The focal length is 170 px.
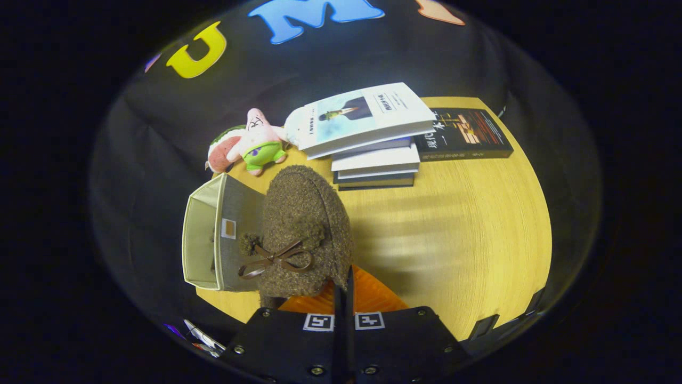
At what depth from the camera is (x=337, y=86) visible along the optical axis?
46.5cm

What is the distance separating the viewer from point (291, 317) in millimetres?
61

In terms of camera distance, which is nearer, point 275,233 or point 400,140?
point 275,233

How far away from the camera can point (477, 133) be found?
11.86 inches

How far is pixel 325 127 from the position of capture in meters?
0.300

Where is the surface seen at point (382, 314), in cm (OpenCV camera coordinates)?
(1.7, 6.2, 6.4)

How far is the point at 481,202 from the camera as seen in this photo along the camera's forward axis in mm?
280

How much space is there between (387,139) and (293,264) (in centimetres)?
27.0

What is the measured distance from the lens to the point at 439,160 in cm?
34.6

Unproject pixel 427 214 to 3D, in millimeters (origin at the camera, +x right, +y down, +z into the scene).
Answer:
(159, 34, 315)

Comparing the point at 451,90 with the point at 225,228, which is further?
the point at 451,90

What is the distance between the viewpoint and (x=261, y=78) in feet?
1.311

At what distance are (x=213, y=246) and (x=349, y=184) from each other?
1.398 ft

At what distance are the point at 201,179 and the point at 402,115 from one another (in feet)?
4.140

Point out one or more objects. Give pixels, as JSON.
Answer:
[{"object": "fuzzy brown shoe", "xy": [303, 224]}]

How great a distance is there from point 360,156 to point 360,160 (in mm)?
11

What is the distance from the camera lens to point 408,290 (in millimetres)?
270

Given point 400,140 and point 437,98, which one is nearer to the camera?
point 400,140
